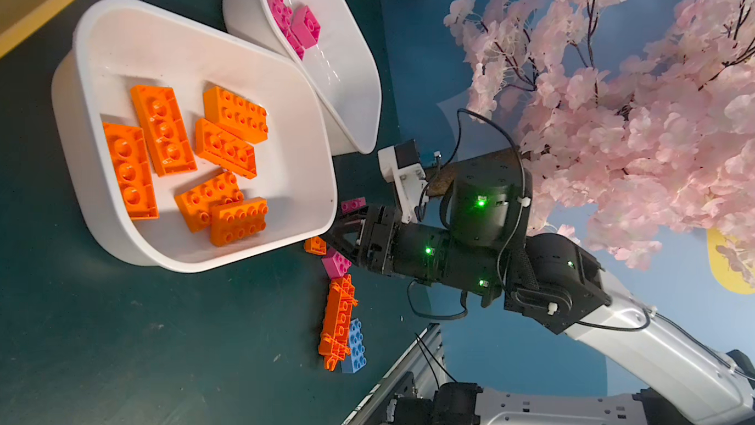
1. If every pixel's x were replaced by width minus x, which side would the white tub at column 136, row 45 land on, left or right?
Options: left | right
right
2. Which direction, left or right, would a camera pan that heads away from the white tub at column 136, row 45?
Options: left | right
right
